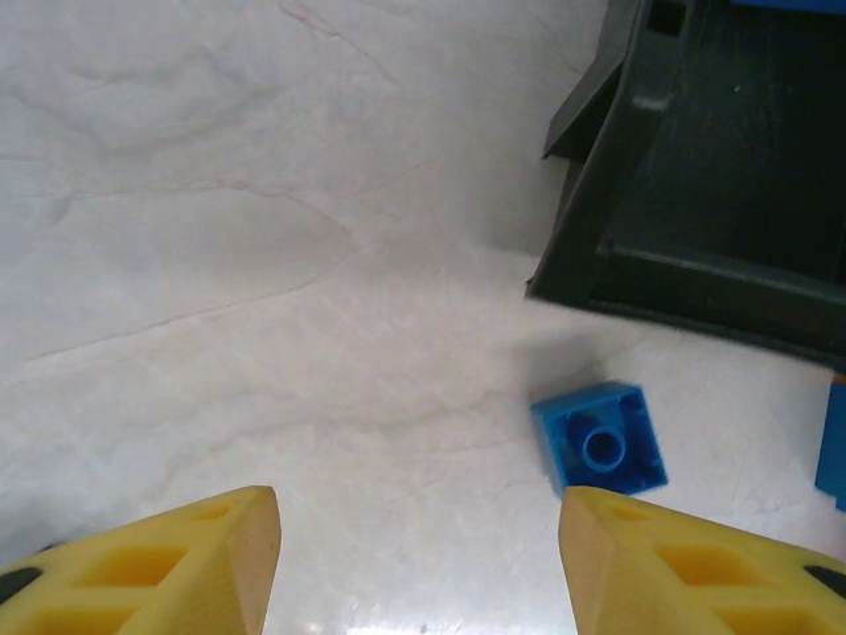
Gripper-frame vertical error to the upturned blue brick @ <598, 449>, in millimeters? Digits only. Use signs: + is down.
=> 37
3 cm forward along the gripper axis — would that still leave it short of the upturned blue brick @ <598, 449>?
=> Yep.
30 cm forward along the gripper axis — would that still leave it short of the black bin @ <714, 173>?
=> Nope.
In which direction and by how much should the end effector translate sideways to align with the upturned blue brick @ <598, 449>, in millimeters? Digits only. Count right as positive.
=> 57
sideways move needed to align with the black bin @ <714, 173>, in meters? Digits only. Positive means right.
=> 0.104
